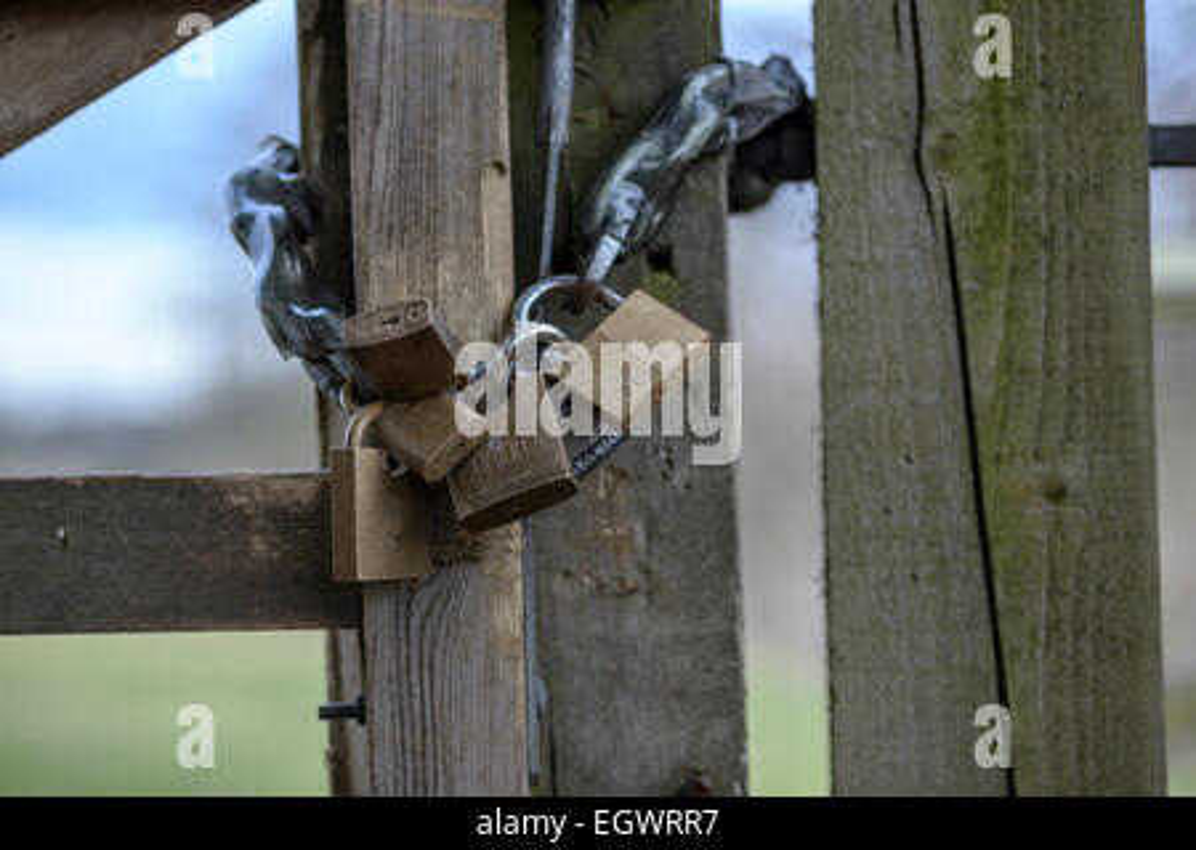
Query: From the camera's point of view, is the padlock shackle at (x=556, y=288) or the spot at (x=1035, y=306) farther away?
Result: The spot at (x=1035, y=306)
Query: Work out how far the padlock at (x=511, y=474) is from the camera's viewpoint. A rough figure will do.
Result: 70 centimetres
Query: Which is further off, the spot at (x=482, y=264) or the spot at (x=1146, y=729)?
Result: The spot at (x=1146, y=729)
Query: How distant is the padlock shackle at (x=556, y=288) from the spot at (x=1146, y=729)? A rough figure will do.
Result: 41 centimetres
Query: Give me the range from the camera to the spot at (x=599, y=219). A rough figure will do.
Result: 85 centimetres
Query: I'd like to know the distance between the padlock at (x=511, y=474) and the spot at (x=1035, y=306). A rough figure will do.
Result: 36 centimetres
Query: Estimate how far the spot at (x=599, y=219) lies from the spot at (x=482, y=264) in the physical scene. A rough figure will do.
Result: 12 centimetres
